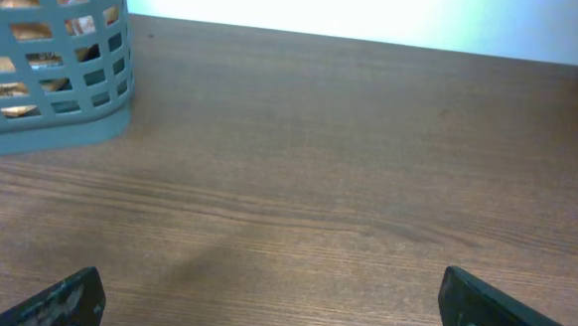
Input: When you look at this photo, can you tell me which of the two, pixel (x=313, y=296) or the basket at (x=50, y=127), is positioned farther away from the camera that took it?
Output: The basket at (x=50, y=127).
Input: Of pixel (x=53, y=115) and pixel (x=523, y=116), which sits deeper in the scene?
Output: Pixel (x=523, y=116).
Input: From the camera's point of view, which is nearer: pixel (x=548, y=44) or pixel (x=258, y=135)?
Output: Pixel (x=258, y=135).
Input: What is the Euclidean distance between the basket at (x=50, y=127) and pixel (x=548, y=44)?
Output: 29.8 in.
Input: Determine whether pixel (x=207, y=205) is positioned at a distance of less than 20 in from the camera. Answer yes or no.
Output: Yes.
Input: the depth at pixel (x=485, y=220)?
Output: 12.0 in.
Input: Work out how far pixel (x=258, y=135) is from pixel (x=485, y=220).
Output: 9.3 in.
